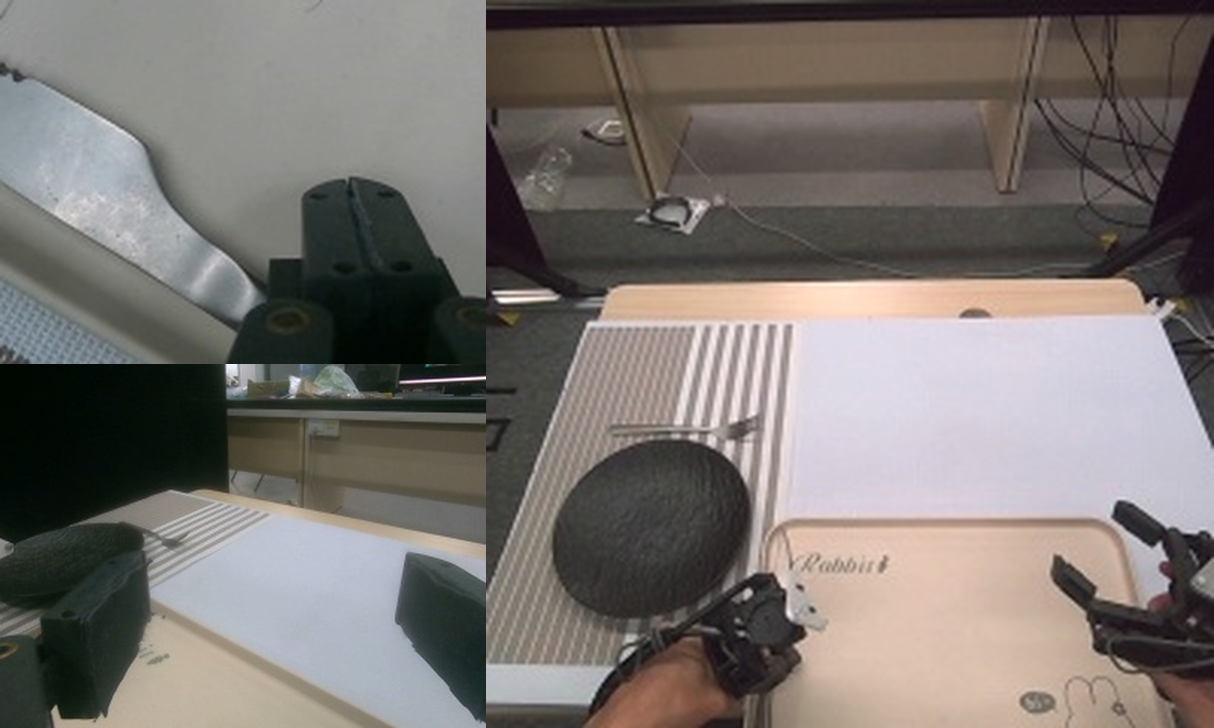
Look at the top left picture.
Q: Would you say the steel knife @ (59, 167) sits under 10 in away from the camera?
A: yes
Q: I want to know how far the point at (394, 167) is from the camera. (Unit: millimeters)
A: It's about 111 mm away.
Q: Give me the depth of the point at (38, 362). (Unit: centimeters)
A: 12.0 cm from the camera.
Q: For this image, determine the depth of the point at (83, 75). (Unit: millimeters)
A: Estimated at 118 mm.
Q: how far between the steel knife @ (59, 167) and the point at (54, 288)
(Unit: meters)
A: It's about 0.025 m.
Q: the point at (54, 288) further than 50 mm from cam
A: yes
